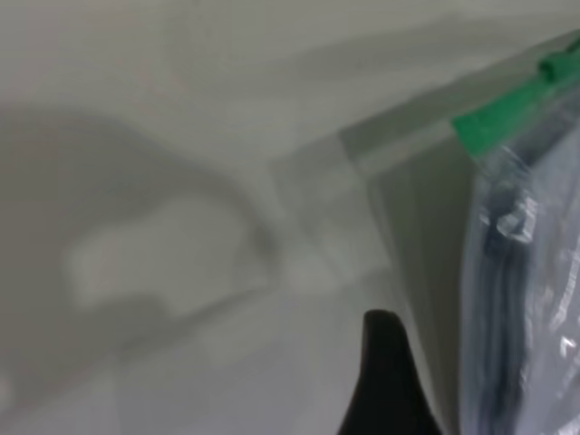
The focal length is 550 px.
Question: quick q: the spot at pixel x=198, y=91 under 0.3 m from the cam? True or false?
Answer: True.

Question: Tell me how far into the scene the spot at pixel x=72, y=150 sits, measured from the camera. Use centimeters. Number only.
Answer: 14.3

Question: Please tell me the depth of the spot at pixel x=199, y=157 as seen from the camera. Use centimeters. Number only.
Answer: 16.3

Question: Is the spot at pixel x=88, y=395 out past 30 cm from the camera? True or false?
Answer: False.

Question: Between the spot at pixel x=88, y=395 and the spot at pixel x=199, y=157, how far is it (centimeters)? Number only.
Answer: 7.1

